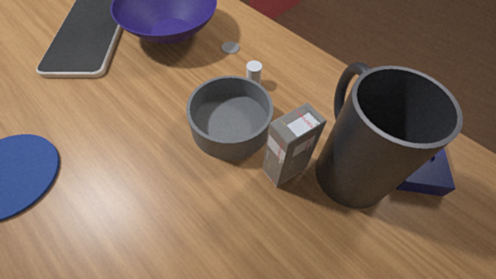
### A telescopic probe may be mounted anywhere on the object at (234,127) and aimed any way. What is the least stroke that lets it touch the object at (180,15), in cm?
7.0 cm

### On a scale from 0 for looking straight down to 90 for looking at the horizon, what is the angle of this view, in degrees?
33°

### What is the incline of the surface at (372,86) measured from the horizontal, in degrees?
90°

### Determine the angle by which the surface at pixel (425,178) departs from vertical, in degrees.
90°

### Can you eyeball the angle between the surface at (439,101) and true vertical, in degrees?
0°

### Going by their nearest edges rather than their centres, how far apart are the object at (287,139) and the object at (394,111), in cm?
0.8 cm

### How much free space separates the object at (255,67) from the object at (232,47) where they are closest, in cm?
4.7 cm

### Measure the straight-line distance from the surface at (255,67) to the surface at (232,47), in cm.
7.1 cm

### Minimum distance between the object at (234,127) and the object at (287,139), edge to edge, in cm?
1.9 cm

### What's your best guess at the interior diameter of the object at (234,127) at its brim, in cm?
7.6 cm

